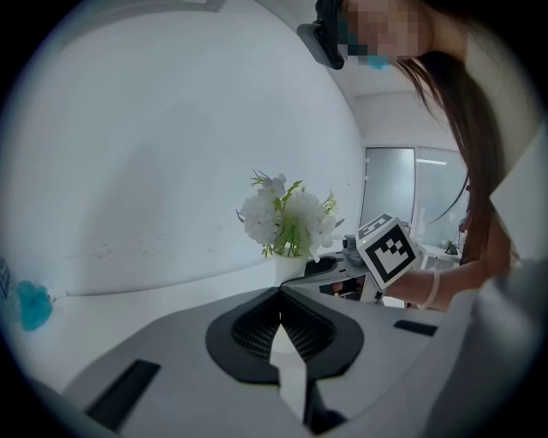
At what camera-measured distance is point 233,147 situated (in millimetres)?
418

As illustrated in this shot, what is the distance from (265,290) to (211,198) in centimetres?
39.0

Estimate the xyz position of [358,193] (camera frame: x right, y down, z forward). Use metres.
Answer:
(1.132, -0.353, 1.563)

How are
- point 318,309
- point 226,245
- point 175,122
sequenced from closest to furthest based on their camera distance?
point 318,309 < point 175,122 < point 226,245

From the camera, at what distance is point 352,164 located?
4.251ft

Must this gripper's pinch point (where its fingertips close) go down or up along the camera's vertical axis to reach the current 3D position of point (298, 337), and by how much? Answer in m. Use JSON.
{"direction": "down", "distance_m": 0.032}

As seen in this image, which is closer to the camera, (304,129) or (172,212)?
(172,212)

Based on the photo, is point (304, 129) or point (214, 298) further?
point (304, 129)

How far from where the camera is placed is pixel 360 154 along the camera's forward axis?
5.113 feet

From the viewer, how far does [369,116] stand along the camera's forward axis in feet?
4.82

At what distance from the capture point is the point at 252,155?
478 mm

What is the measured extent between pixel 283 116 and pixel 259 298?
74.4cm

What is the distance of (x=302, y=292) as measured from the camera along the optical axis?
0.297 feet

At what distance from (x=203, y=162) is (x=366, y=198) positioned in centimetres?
218.4

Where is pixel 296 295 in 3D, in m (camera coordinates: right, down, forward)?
(0.016, 0.056, 0.086)

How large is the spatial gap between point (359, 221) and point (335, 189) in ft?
3.61

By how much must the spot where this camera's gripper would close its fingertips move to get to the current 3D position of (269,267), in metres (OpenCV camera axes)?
(-0.034, 0.161, 0.448)

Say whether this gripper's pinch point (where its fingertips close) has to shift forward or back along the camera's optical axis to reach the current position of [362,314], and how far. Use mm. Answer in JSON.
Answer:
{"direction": "back", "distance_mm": 54}

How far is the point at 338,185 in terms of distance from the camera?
1083 mm

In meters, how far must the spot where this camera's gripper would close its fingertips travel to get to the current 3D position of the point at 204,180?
0.40

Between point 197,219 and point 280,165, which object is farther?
point 280,165

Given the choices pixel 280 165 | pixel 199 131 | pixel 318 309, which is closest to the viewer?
pixel 318 309

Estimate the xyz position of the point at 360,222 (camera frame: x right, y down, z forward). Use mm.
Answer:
(1327, 50, 1807)

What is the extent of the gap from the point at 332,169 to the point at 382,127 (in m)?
1.76

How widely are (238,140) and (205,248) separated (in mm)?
408

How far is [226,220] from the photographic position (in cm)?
45.2

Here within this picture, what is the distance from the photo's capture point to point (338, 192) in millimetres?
1099
